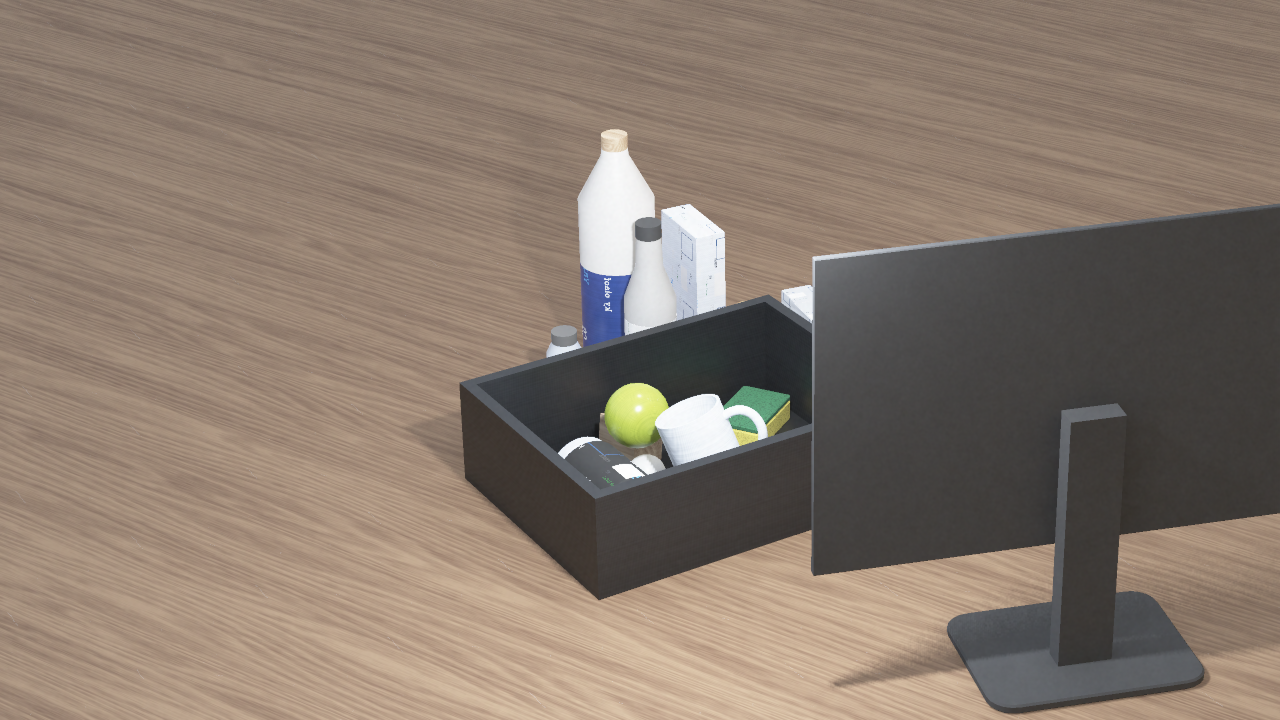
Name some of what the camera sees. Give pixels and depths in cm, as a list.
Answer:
- box [693, 260]: 324.8 cm

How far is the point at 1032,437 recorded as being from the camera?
2.606 metres

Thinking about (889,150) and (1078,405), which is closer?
(1078,405)

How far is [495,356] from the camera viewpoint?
3340 mm

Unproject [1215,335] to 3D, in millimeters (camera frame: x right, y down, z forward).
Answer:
(538, -23, 2599)

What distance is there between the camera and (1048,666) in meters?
2.700

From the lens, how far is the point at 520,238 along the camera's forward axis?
11.944 ft

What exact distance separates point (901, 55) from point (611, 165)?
1.165 meters

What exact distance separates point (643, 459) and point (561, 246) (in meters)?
0.662

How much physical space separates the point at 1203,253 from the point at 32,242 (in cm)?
172.7

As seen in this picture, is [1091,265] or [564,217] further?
[564,217]

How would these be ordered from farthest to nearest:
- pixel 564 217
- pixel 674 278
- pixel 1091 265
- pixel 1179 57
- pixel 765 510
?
1. pixel 1179 57
2. pixel 564 217
3. pixel 674 278
4. pixel 765 510
5. pixel 1091 265

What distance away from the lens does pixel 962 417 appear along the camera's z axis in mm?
2580

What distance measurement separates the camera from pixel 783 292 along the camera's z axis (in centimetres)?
325.7

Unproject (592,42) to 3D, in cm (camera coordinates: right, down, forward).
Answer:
(-7.3, -48.9, 427.6)

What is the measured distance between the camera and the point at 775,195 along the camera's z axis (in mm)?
3744

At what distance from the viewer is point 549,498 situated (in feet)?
9.482

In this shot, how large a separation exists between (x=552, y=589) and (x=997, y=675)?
476 mm
